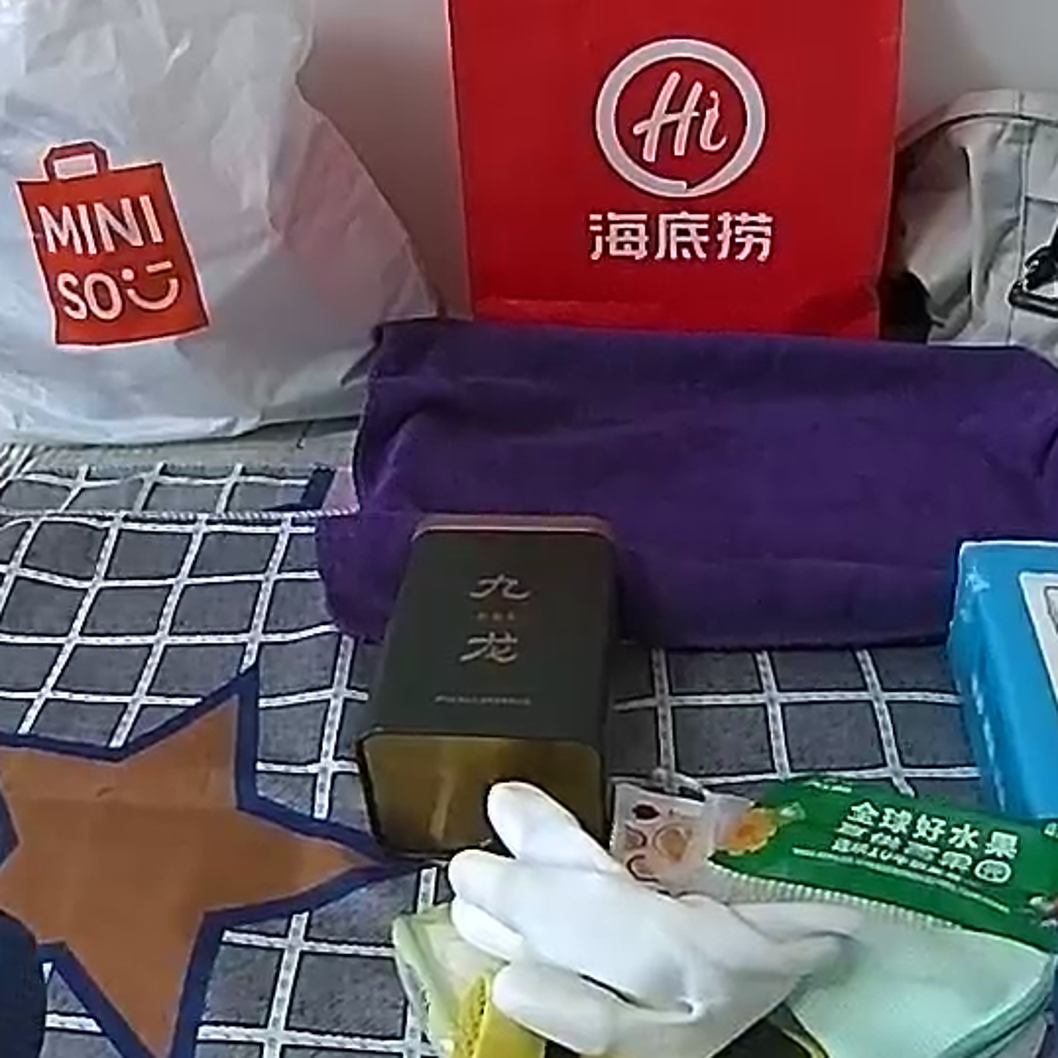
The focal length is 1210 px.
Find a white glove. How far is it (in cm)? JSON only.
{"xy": [622, 968], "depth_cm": 29.7}
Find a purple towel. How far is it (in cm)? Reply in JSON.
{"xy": [785, 488], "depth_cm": 58.2}
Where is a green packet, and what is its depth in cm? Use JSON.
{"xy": [828, 834], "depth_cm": 36.4}
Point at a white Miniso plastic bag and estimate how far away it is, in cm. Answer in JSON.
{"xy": [174, 248], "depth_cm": 53.2}
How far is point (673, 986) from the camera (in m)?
0.29
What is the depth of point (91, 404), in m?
0.61
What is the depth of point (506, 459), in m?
0.58
